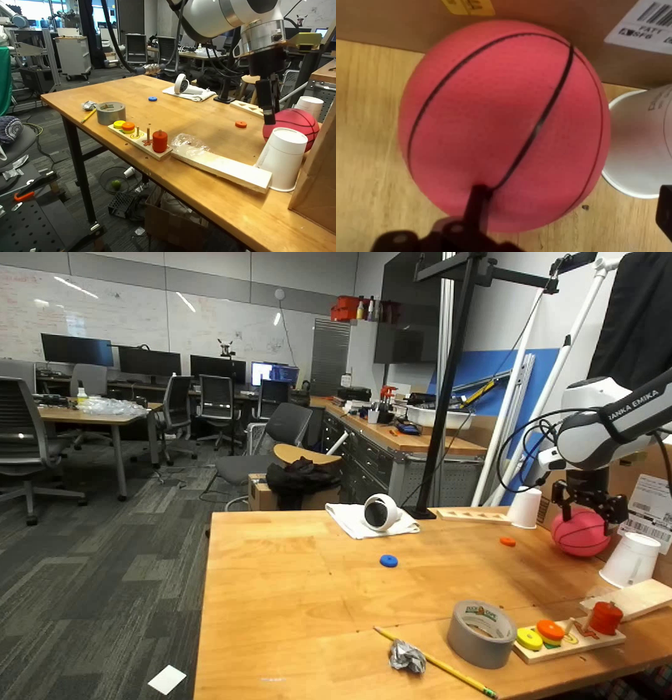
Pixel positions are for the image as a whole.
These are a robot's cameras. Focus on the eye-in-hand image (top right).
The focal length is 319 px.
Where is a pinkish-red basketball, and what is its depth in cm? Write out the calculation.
Location: (504, 119)
Edges: (481, 183), (544, 29)
Span in pixels = √((544 − 481)² + (183 − 29)²) = 166 px
True span ≈ 8.0 cm
Distance from the camera = focal length × true span ÷ span in pixels = 319 × 8.0 ÷ 166 = 15.4 cm
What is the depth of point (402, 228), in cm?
24.1
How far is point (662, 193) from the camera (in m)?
0.156
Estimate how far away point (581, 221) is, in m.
0.256
